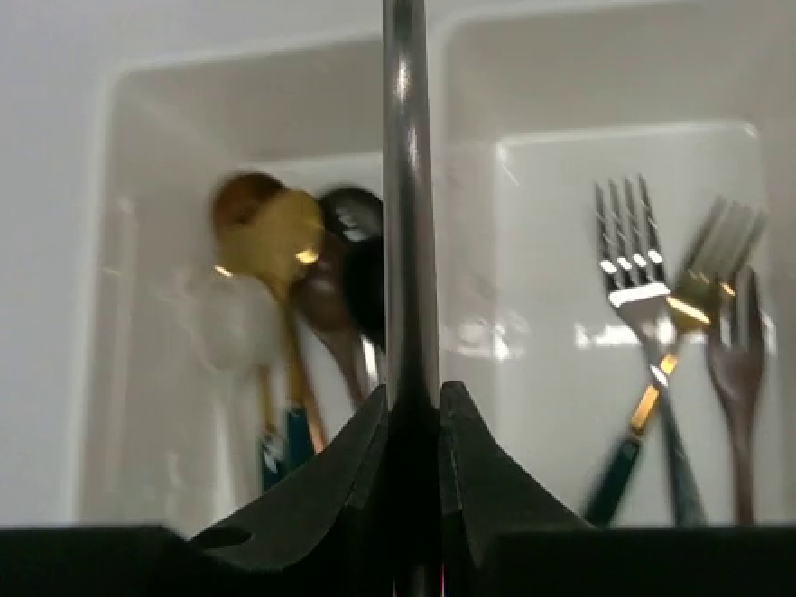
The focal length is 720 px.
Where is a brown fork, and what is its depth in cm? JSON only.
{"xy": [735, 347], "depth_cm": 29.8}
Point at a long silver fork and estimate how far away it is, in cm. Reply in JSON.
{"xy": [638, 291], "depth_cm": 31.3}
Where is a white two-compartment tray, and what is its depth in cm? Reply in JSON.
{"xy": [703, 92], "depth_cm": 29.8}
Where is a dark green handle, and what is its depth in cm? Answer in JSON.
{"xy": [607, 498], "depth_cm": 29.9}
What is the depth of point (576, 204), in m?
0.329
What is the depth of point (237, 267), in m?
0.335
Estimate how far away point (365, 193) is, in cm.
32.5
